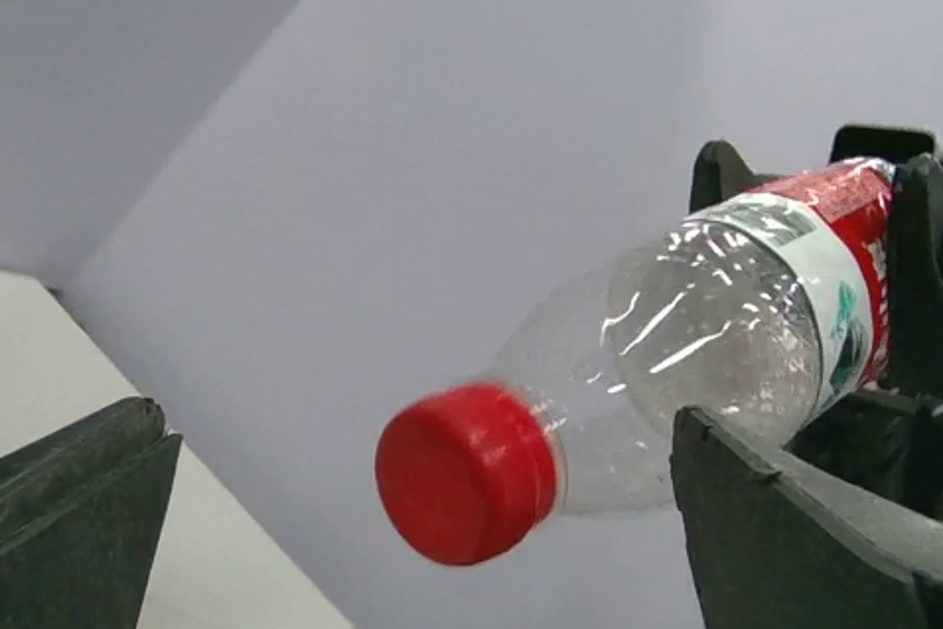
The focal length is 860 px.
To push the bottle located at (725, 320) closer to the red cap located at (464, 456), which way in the camera image should the gripper shove it, left or right?
Left
Drawing a vertical line through the bottle located at (725, 320), how many of the red cap located at (464, 456) and the bottle located at (725, 320) lie strictly to its right in the picture: none or one?
None
